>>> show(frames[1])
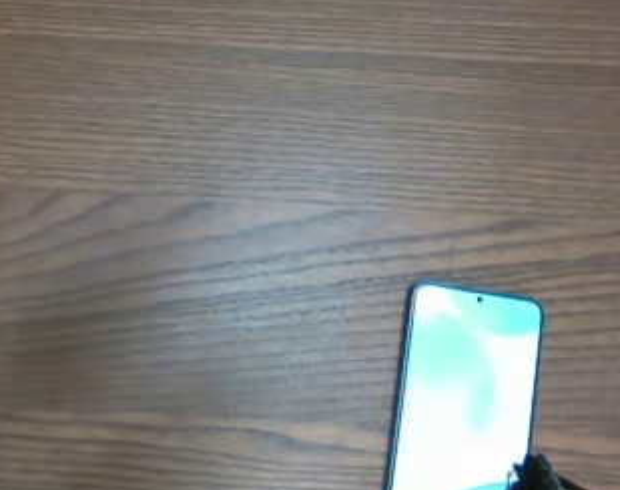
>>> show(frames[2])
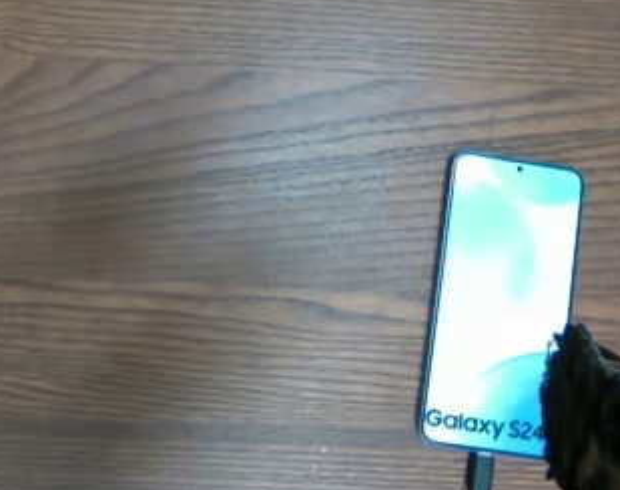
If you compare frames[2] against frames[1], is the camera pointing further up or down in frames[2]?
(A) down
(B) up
A
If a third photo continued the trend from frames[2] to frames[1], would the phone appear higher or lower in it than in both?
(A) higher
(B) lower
B
